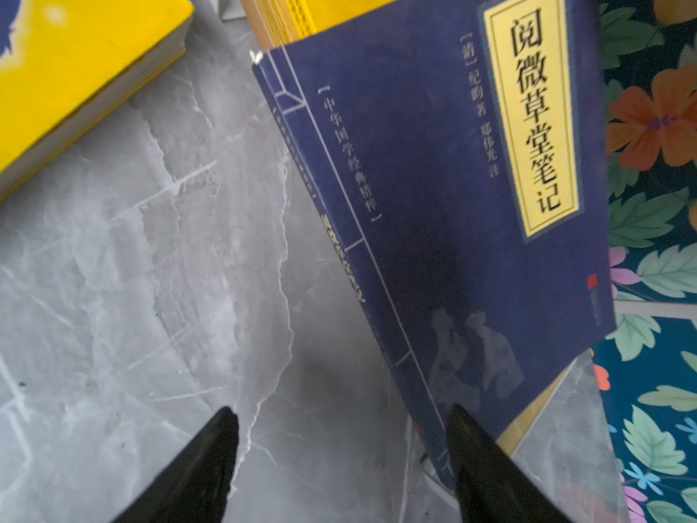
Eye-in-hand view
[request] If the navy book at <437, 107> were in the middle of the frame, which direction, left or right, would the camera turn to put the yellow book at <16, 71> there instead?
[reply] left
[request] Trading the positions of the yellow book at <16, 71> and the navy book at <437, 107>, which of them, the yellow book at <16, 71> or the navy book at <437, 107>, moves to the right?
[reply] the yellow book
